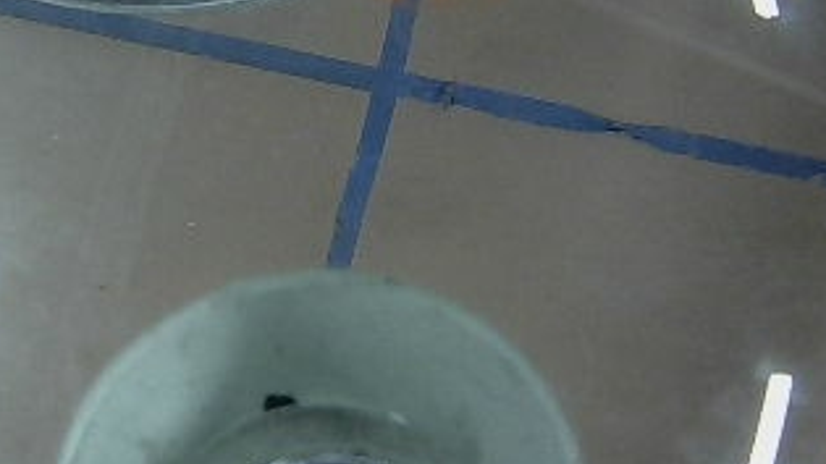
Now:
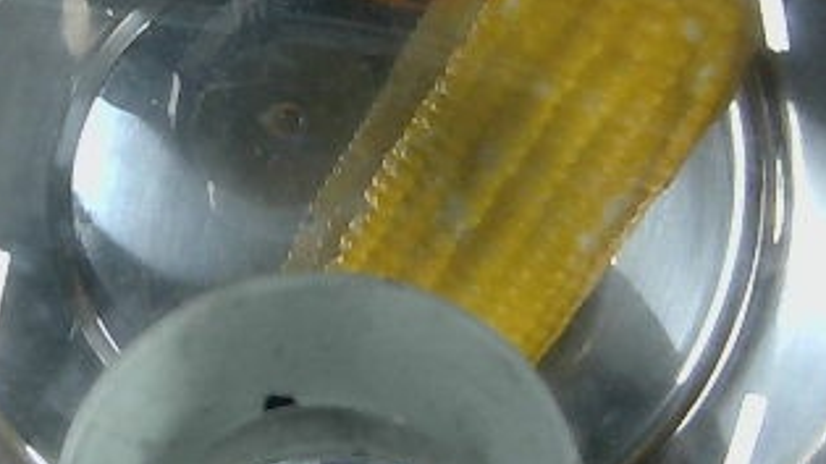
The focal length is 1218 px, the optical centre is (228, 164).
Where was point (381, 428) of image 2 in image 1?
moved
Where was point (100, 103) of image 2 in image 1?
out of view
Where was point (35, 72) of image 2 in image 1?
out of view
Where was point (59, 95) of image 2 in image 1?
out of view
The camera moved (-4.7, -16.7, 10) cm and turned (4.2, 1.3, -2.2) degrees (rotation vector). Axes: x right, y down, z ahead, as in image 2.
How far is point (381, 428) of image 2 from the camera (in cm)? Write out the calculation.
Same point in image 1: it moved, so can't triangulate
Depth: about 13.2 cm
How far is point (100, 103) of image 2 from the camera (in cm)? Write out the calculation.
Same point in image 1: out of view, so can't triangulate
Depth: about 24.5 cm
